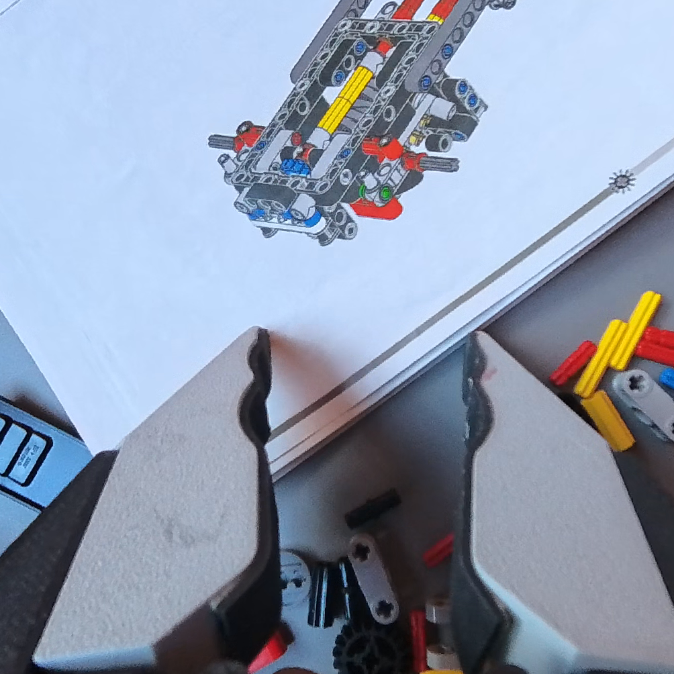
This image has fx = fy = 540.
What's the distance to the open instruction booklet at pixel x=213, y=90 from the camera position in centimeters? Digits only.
16.9
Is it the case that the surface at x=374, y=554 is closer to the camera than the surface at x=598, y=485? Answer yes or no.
no
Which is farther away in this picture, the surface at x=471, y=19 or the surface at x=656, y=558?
surface at x=471, y=19
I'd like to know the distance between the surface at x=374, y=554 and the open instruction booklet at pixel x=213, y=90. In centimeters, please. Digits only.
14.1
